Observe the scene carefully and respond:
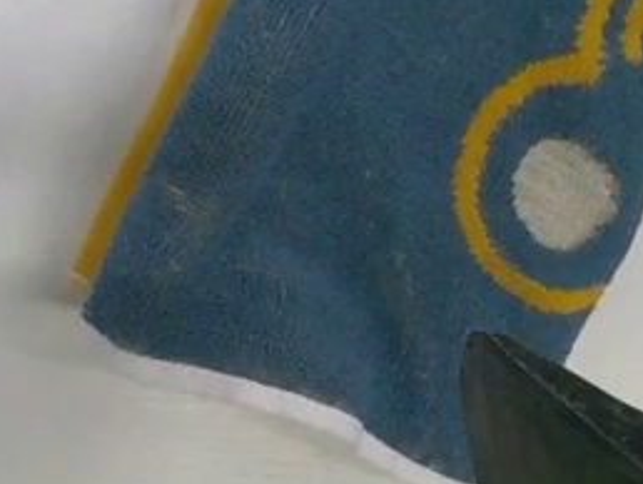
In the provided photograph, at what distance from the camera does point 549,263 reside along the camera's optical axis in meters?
0.25

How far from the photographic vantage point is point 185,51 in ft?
0.74

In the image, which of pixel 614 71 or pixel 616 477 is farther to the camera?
pixel 614 71

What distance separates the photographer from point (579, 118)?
0.24 meters

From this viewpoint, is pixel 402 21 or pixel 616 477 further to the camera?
pixel 402 21

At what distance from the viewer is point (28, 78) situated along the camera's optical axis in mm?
216

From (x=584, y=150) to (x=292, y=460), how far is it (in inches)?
4.27

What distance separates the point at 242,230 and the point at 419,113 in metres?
0.05

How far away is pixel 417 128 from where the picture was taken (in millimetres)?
234

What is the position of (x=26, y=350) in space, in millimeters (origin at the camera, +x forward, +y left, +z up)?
(228, 71, -26)

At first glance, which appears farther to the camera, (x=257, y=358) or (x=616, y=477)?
(x=257, y=358)

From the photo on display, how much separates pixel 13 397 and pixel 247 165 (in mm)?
80

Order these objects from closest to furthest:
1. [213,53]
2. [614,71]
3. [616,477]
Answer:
[616,477], [213,53], [614,71]

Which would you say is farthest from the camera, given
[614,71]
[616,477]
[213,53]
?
[614,71]

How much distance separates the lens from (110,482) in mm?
242

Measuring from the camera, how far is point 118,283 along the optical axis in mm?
218

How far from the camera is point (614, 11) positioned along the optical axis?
0.24 m

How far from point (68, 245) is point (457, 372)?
0.330 ft

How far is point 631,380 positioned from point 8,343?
0.579ft

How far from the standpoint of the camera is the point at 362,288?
0.24 meters

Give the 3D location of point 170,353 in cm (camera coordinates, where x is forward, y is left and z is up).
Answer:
(22.4, 3.5, -2.6)

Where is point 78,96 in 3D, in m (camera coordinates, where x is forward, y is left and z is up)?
(0.221, 0.056, 0.034)
